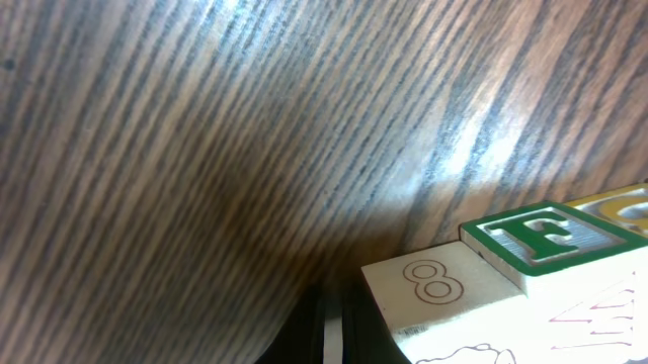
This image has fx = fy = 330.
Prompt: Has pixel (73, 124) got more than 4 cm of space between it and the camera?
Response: Yes

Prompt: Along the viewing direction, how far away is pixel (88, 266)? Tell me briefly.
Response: Somewhere near 8.5 cm.

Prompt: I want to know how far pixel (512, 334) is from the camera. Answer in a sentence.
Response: The depth is 7.0 cm.

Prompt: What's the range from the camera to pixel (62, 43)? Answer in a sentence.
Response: It's 7.2 cm away.

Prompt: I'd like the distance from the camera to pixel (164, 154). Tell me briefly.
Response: 8.0 cm from the camera.

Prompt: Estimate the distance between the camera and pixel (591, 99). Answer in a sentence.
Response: It's roughly 9.0 cm from the lens.

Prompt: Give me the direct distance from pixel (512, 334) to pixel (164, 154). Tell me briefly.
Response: Approximately 9.0 cm.

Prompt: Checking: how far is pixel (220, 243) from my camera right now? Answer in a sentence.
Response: The camera is 8.8 cm from pixel (220, 243).

